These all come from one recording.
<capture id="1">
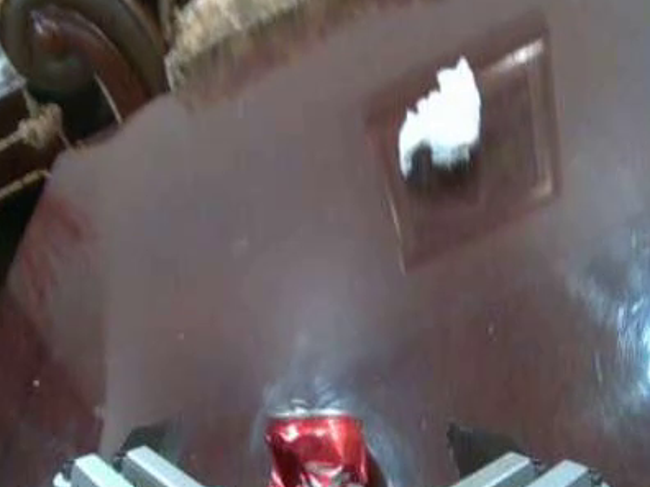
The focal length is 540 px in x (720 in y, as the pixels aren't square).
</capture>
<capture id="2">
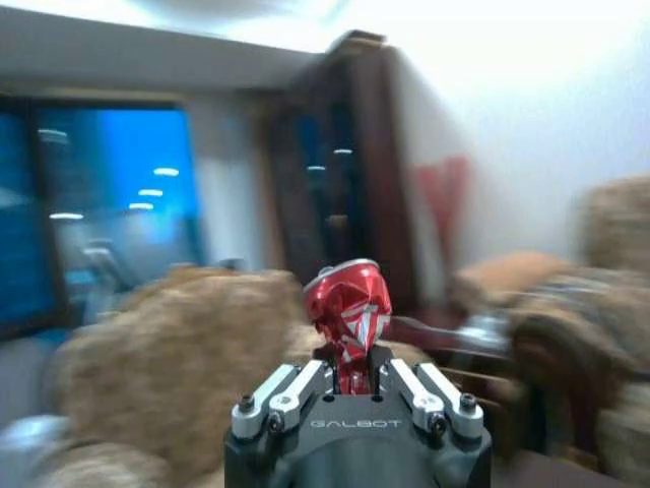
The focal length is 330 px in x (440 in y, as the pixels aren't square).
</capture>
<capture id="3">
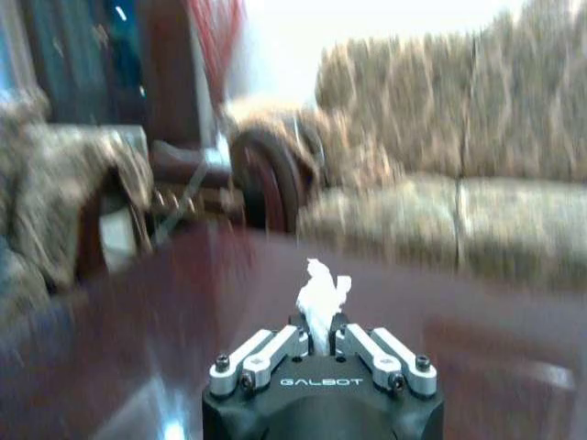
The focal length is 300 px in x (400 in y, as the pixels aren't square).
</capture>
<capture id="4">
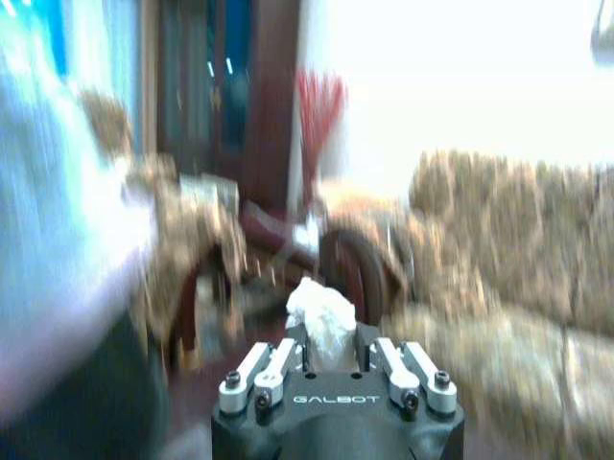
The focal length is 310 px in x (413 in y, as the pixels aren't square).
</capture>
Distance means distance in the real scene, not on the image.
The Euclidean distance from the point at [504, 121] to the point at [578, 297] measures 760 mm.
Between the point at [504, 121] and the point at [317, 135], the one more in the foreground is the point at [504, 121].
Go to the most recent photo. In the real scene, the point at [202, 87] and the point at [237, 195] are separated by 932 mm, point to point.
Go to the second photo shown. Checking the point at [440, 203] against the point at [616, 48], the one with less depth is the point at [616, 48].
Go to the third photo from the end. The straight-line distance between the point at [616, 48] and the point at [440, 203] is 912 mm.
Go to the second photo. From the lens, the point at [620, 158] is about 1431 mm away.
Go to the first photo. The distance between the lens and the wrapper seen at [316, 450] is 246 mm.
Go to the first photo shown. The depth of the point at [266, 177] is 537 mm.
